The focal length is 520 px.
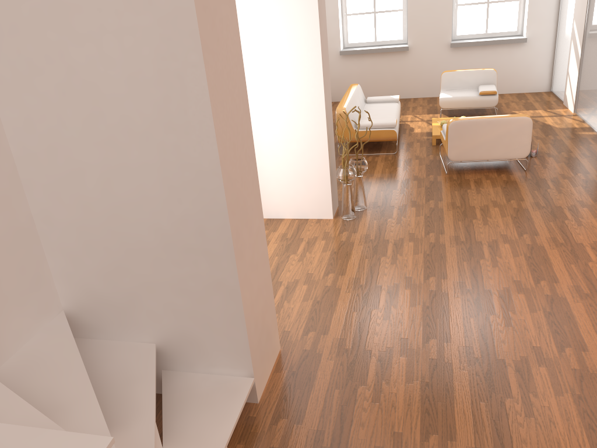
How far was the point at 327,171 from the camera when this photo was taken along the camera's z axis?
16.6 ft

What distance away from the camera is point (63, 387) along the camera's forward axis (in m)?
2.39

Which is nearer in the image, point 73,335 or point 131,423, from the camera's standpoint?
point 131,423

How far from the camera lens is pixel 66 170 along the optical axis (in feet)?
8.51

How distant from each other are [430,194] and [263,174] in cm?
184

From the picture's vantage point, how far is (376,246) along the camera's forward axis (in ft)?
15.2

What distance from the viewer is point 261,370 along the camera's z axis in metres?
3.02

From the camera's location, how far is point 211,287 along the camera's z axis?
106 inches

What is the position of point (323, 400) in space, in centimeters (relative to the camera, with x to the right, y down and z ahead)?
(14, 101, 295)

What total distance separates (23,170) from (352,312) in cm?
228

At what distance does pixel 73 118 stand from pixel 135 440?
59.6 inches

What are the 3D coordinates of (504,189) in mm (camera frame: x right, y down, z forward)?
(2213, -366, 5552)

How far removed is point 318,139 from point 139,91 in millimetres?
2779

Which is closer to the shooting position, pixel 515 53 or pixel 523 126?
pixel 523 126

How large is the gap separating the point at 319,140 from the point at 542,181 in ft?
8.53

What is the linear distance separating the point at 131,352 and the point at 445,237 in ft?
9.59

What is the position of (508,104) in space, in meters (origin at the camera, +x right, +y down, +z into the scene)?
(3.70, -2.12, 9.13)

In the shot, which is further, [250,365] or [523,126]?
[523,126]

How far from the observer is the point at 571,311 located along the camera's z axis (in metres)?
3.49

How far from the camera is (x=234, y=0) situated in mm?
2542

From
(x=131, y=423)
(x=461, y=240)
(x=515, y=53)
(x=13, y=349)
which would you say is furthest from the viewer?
(x=515, y=53)

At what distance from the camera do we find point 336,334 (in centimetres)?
350

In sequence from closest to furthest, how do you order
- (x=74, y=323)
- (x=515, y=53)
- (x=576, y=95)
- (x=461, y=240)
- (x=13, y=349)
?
1. (x=13, y=349)
2. (x=74, y=323)
3. (x=461, y=240)
4. (x=576, y=95)
5. (x=515, y=53)
